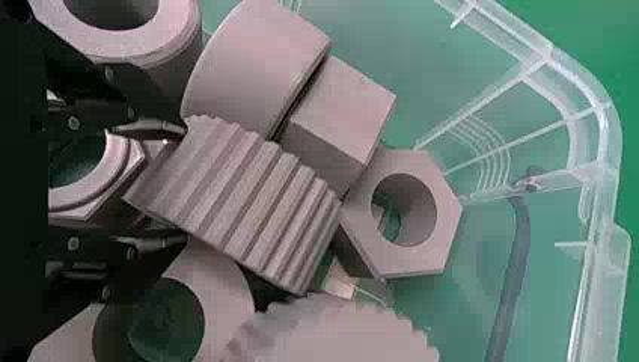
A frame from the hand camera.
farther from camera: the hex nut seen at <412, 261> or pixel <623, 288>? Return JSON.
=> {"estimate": "hex nut seen at <412, 261>"}
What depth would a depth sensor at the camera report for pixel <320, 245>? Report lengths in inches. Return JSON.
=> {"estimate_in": 6.6}
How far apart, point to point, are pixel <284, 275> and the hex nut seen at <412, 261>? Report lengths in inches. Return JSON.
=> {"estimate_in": 3.7}
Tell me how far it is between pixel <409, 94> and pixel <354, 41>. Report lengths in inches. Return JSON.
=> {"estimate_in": 2.1}
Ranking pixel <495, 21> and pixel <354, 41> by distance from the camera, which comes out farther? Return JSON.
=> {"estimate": "pixel <354, 41>"}
